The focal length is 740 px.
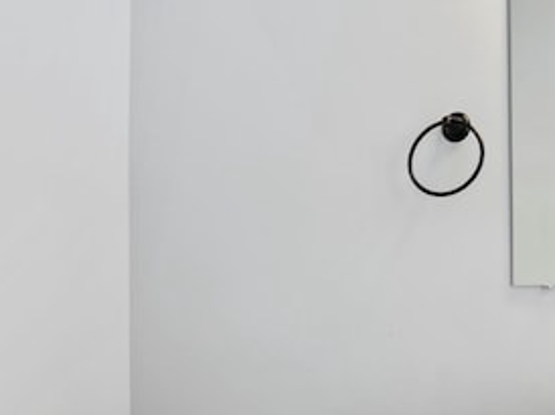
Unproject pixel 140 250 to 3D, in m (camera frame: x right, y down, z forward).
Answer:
(-0.37, 0.12, 2.05)

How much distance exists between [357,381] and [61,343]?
2.49 ft

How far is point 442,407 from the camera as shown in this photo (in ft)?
4.96

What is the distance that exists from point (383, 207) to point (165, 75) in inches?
30.1

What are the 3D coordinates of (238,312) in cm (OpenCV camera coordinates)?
(-10, 27, 184)

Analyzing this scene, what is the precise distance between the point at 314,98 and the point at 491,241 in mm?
551

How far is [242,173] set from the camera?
73.9 inches

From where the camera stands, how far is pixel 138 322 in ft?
6.66

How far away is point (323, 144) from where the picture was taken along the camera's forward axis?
1.75 m

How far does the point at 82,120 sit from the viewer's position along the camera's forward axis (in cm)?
199

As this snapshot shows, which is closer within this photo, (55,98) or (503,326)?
(503,326)

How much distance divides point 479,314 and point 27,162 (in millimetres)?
1114

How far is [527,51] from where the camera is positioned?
4.92 feet

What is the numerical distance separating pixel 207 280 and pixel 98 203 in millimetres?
366

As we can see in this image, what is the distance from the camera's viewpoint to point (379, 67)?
1689 mm

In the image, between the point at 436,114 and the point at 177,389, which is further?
the point at 177,389

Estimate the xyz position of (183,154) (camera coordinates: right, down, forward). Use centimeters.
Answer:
(-24, -13, 199)

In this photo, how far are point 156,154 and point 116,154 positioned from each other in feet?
0.38

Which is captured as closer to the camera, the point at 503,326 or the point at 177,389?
the point at 503,326

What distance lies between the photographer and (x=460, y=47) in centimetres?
158

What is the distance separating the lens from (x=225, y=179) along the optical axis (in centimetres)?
191
